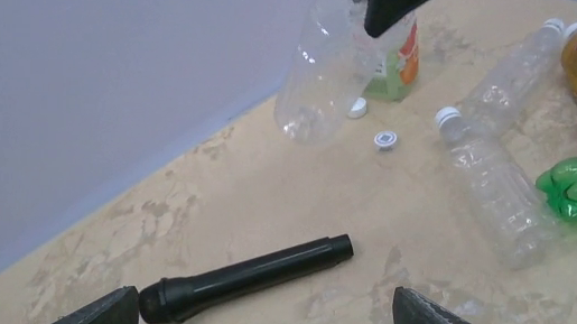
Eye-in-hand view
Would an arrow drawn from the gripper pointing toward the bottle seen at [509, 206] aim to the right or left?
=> right
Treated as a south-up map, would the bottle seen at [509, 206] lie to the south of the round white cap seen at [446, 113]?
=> no
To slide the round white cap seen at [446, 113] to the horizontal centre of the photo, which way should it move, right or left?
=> left
